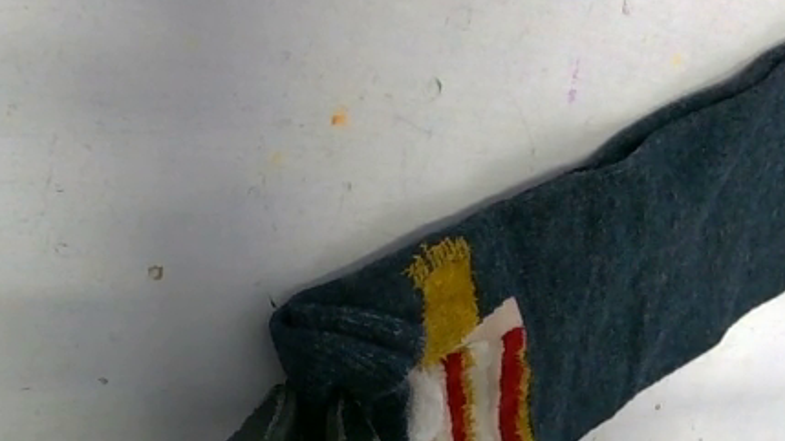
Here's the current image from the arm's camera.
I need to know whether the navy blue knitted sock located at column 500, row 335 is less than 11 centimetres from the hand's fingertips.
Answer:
Yep.
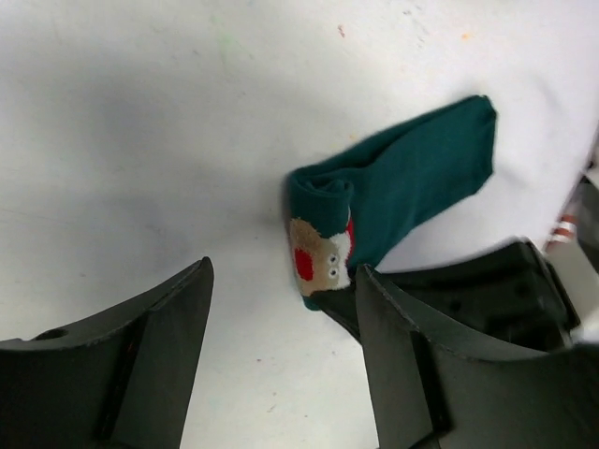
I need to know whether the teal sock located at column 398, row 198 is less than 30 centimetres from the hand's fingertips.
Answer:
Yep.
